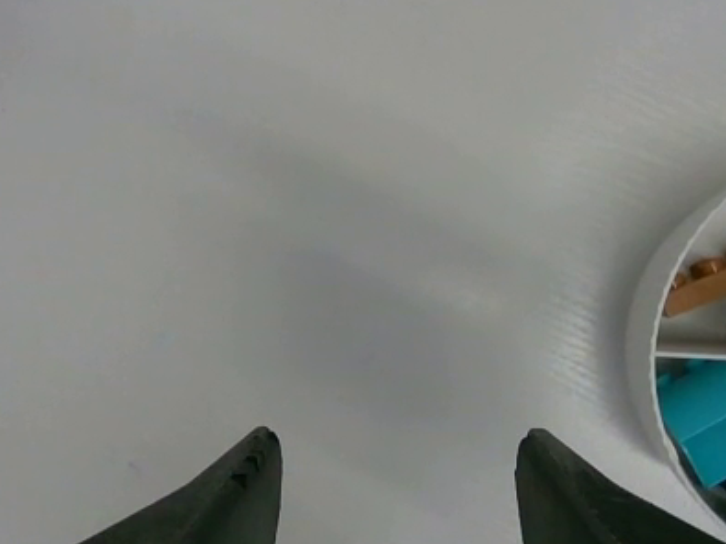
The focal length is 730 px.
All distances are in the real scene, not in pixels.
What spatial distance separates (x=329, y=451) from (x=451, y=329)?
8.4 centimetres

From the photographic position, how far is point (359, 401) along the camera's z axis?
1.140 feet

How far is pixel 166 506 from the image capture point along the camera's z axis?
101mm

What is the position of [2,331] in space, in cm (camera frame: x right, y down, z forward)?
(-18.9, 3.2, 38.8)

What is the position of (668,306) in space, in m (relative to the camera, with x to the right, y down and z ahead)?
(0.115, 0.013, 0.266)

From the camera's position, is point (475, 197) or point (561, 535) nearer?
point (561, 535)

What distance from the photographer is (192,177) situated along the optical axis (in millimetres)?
367

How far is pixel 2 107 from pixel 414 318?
0.786 feet

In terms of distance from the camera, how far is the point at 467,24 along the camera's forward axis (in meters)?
0.341

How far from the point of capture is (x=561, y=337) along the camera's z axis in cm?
32.8

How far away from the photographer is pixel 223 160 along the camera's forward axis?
364 millimetres

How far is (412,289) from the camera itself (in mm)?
343

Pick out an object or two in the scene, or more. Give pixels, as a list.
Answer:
- white dish [653,283]

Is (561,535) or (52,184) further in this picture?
(52,184)

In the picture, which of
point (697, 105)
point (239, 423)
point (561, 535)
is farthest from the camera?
point (239, 423)

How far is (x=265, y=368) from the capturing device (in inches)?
14.07

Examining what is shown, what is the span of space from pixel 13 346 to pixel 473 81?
0.270m

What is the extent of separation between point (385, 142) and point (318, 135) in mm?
32
